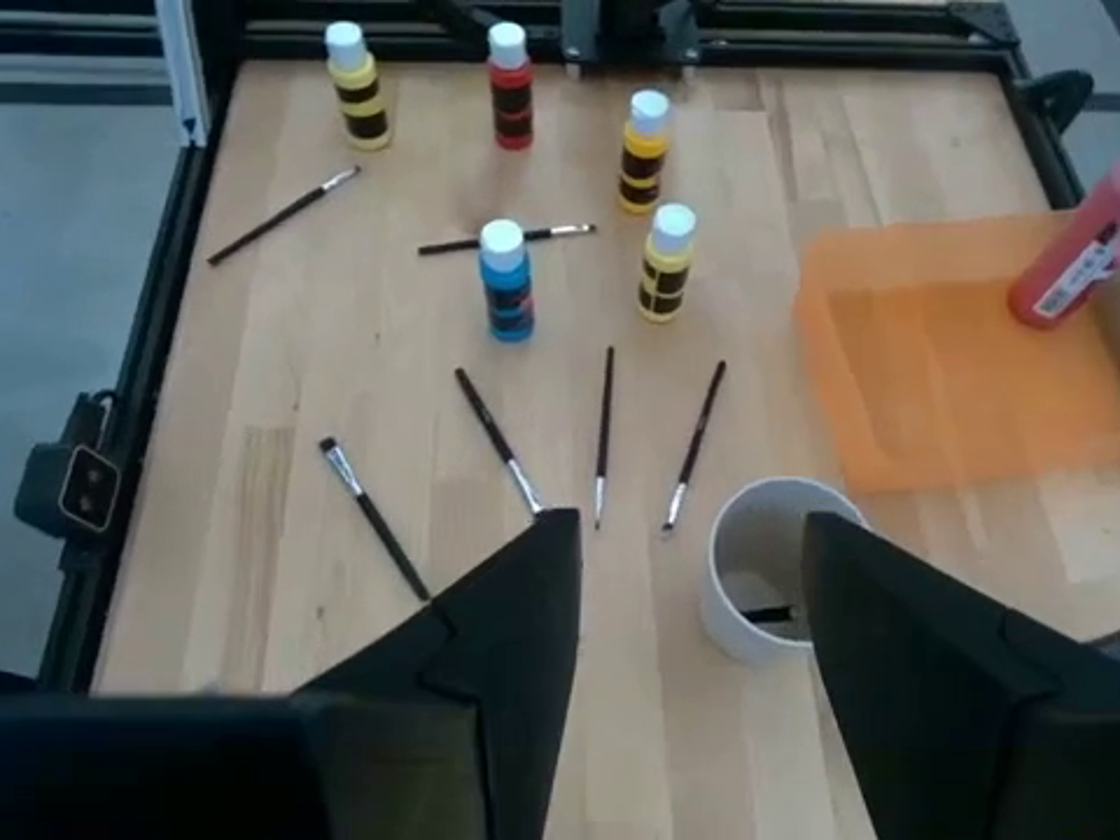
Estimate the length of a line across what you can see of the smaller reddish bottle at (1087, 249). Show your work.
Real span ≈ 4.4 cm
Edges: (1064, 230), (1112, 270)
Apparent span = √((1112 - 1064)² + (270 - 230)²) = 62 px
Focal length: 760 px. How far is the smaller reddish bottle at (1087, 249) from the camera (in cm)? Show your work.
Depth = focal length · real span / apparent span = 760 · 4.4 / 62 = 53.9 cm
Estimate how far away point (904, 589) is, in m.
0.079
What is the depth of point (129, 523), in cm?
48.1
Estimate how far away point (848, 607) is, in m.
0.089
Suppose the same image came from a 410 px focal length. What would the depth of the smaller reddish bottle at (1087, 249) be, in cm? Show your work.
Depth = focal length · real span / apparent span = 410 · 4.4 / 62 = 29.1 cm
